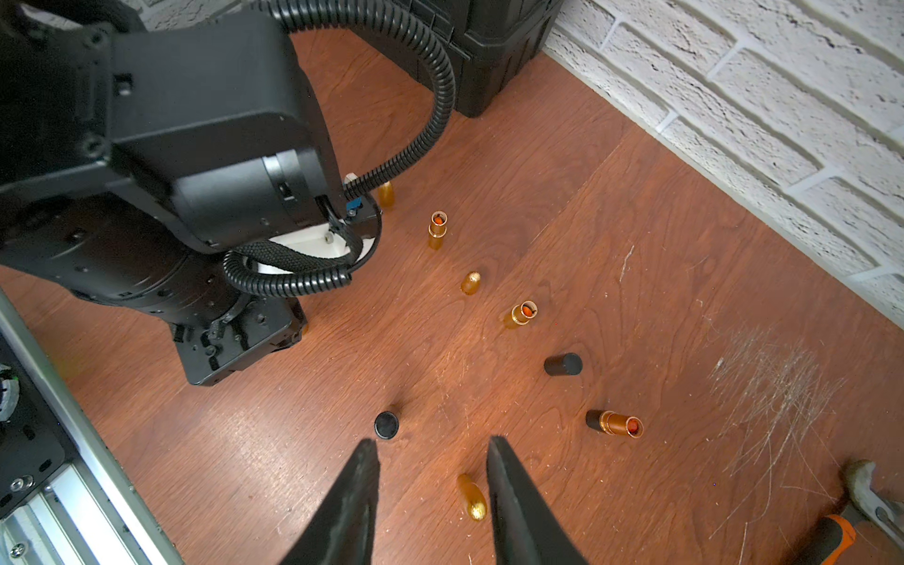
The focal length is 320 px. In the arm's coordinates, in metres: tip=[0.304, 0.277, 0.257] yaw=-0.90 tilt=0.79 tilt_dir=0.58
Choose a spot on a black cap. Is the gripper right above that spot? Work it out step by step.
Black cap: pixel (387, 420)
Where the gripper would land: (418, 411)
Error right in the image ≈ -0.026 m
Error up in the image ≈ -0.002 m
Image right, in the arm's axes = (cos(yaw), sin(yaw)) = (cos(-0.90), sin(-0.90)) = (0.622, -0.783)
Image up, in the arm's axes = (-sin(yaw), cos(yaw)) = (0.783, 0.622)
Move = error right * image right + error up * image up = -0.026 * (0.622, -0.783) + (-0.002) * (0.783, 0.622) = (-0.018, 0.019) m
New position = tip + move = (0.304, 0.277) + (-0.018, 0.019) = (0.286, 0.296) m
Distance to move = sqrt((-0.018)^2 + 0.019^2) = 0.026 m
Lined up (within 0.02 m)? 0.026 >= 0.02, so no
